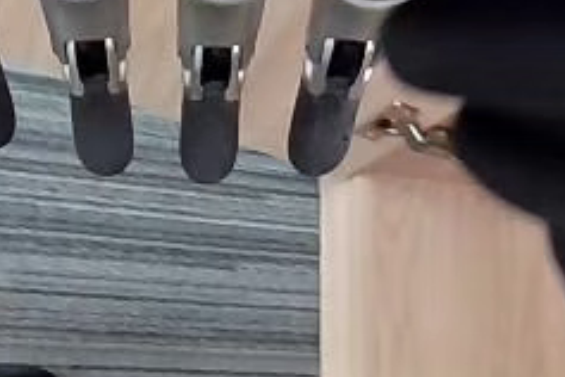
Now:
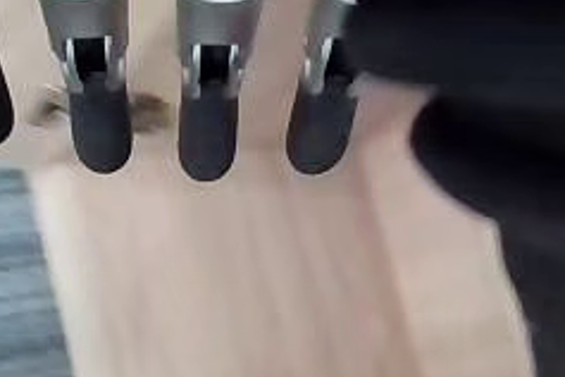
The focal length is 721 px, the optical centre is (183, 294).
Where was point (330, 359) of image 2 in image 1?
out of view
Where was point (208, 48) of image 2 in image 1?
on the gripper
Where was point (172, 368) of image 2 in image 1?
out of view
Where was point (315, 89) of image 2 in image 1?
on the gripper
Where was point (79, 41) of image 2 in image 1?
on the gripper
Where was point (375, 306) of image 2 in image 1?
out of view
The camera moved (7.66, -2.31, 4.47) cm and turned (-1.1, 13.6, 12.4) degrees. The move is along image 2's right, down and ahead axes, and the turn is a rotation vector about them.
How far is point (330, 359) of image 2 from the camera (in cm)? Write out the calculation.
Same point in image 1: out of view, so can't triangulate
Estimated depth ≈ 72.0 cm
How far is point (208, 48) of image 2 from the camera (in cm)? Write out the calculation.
Same point in image 1: it moves with the camera, so can't triangulate
Estimated depth ≈ 14.4 cm
